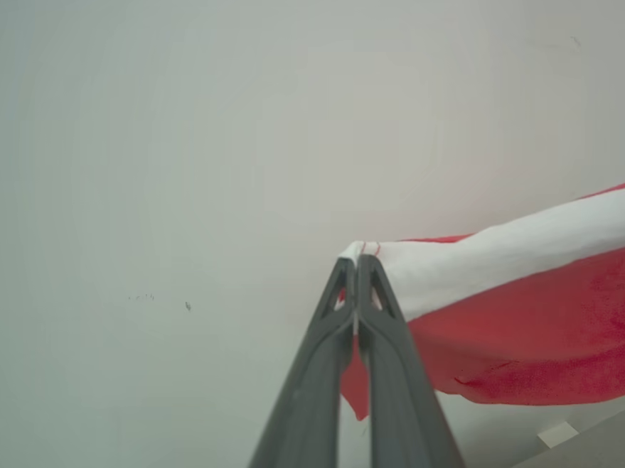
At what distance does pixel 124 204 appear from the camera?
280 millimetres

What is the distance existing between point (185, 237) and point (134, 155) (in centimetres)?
7.2

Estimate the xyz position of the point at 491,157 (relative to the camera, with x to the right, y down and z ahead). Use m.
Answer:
(0.182, -0.079, 0.339)

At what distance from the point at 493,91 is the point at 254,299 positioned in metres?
0.30

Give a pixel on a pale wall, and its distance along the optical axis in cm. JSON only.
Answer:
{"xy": [182, 126], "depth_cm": 27.1}

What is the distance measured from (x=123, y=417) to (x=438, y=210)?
354 mm

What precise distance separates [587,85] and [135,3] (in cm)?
43.5

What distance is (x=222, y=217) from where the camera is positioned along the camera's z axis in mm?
297

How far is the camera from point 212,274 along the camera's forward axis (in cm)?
31.0

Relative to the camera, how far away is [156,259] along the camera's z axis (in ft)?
0.97

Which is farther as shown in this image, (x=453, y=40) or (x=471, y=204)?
(x=471, y=204)

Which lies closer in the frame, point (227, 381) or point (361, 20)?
point (361, 20)

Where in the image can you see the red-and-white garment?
[574, 318]

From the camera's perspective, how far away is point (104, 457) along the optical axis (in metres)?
0.35

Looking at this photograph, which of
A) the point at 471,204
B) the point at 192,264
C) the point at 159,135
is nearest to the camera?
the point at 159,135

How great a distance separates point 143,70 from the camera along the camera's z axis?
0.845 feet

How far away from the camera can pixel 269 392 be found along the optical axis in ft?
1.19

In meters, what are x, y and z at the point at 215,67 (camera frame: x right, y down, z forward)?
(-0.072, -0.124, 0.266)

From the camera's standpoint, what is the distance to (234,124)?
279mm
